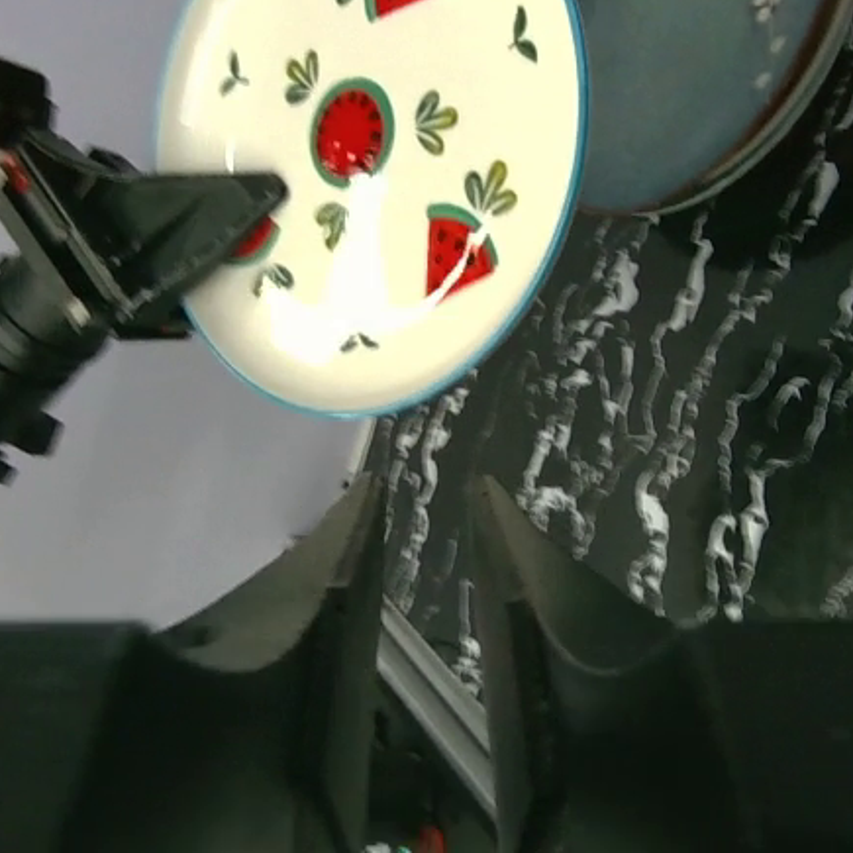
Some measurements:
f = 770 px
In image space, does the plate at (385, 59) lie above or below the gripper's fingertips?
above
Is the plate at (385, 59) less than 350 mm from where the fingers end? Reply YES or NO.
YES
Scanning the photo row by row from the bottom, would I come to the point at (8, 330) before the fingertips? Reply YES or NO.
NO
